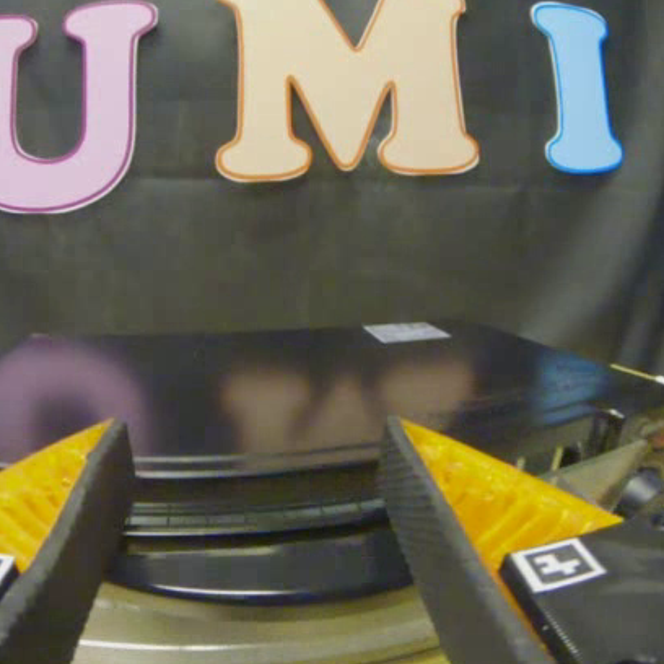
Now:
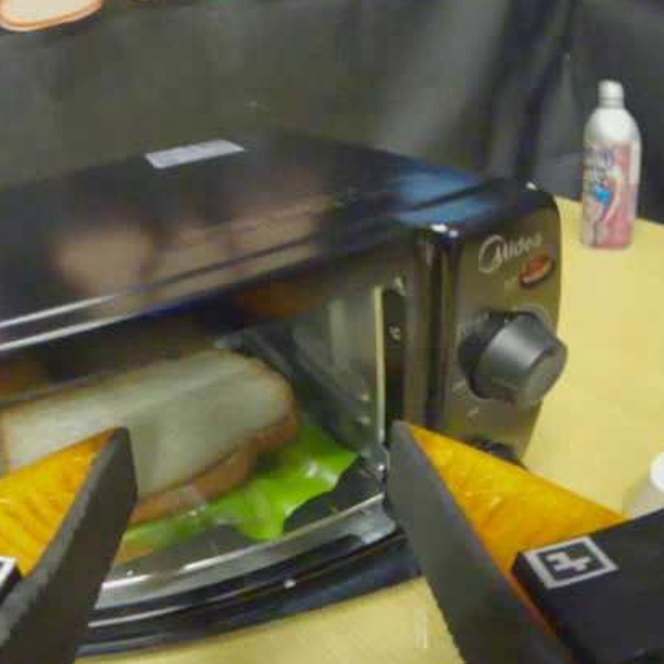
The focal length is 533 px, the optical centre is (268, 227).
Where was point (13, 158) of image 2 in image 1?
[204, 292]
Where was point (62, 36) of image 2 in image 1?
[269, 191]
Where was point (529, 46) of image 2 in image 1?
out of view
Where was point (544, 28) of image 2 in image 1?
out of view
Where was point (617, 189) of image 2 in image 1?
out of view
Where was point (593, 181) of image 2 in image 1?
out of view
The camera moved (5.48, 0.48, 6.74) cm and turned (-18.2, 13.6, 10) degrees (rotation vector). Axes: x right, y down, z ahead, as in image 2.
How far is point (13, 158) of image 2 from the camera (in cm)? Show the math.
Same point in image 1: (204, 292)
Lens distortion: too large to triangulate
Estimated depth ≈ 54.7 cm
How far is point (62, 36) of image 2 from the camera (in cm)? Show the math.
Same point in image 1: (269, 191)
Lens distortion: too large to triangulate
Estimated depth ≈ 52.5 cm
